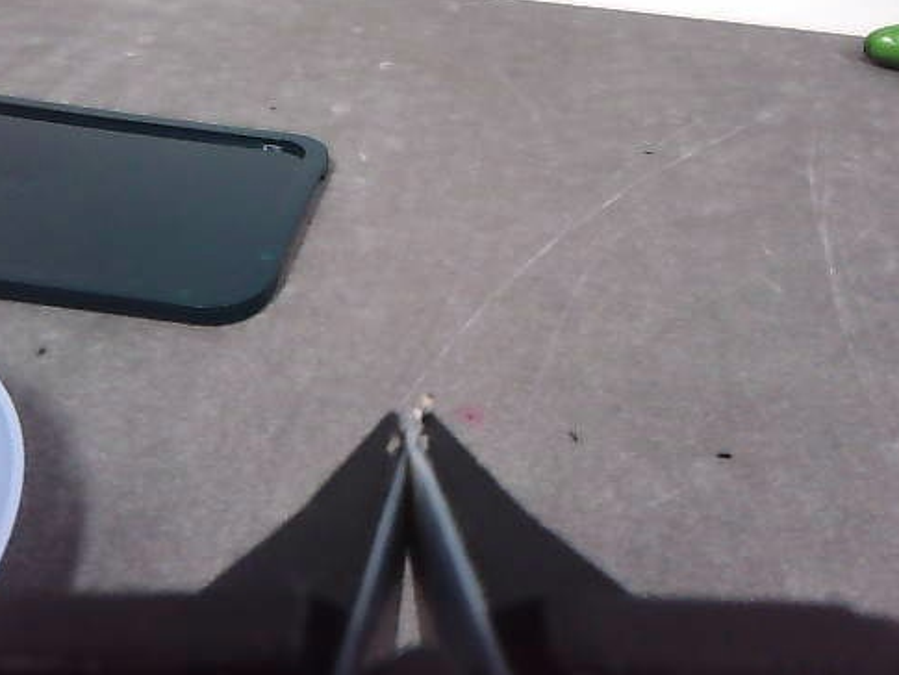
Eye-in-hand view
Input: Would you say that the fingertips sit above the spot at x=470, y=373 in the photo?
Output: no
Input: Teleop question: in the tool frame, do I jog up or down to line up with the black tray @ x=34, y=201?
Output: down
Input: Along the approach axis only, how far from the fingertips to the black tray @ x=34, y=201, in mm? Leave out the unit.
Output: 261
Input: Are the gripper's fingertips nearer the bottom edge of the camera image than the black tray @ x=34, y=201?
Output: yes
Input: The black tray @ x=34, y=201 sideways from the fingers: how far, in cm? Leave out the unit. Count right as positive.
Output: -17.0
